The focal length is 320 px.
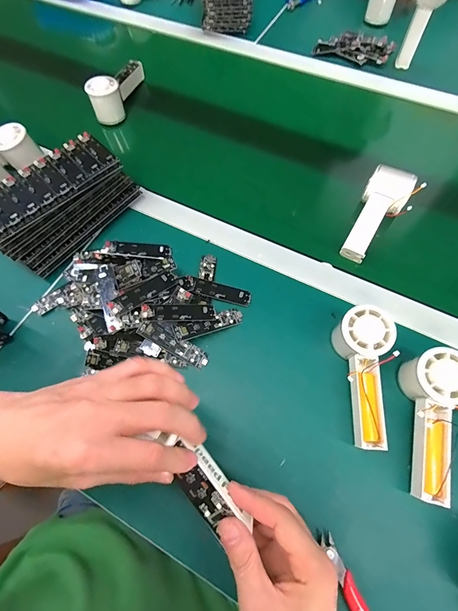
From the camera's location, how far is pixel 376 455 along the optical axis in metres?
0.359

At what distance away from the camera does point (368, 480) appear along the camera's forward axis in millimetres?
351

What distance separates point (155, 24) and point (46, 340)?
81.0 cm

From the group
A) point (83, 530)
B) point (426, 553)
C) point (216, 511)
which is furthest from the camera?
point (83, 530)

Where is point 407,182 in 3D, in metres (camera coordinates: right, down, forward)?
(0.252, -0.172, 0.449)

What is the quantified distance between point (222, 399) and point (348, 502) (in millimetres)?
181

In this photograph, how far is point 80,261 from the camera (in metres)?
0.454

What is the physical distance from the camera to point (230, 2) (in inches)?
26.68

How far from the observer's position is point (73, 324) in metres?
0.426

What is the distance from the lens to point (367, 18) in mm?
703

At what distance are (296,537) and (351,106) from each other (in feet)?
3.476

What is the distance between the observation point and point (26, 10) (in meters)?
0.852

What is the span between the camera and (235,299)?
1.409ft

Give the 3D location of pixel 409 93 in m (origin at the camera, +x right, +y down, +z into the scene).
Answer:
(0.363, -0.426, 0.641)

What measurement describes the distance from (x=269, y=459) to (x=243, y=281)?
0.232 metres

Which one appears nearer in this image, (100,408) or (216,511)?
(100,408)

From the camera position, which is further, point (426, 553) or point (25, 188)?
point (25, 188)

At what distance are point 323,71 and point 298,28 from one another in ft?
0.450

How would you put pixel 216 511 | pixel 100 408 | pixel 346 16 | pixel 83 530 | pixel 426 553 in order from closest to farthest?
1. pixel 100 408
2. pixel 216 511
3. pixel 426 553
4. pixel 83 530
5. pixel 346 16

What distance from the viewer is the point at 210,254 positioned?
1.529 feet

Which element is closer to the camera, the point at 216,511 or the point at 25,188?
the point at 216,511

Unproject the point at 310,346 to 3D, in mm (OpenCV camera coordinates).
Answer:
(109, 54, 427)

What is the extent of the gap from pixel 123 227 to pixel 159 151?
0.348 m
